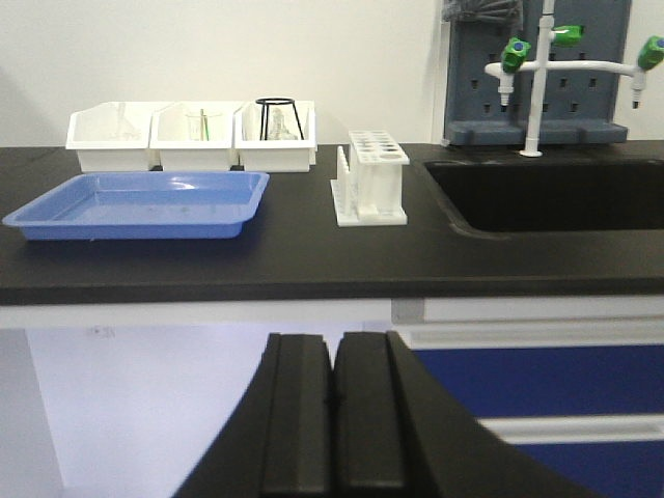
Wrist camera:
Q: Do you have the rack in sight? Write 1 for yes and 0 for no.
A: 1
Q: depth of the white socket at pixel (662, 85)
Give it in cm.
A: I can't answer that: there isn't a white socket in the photo.
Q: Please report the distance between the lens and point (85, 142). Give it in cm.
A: Point (85, 142) sits about 98.0 cm away.
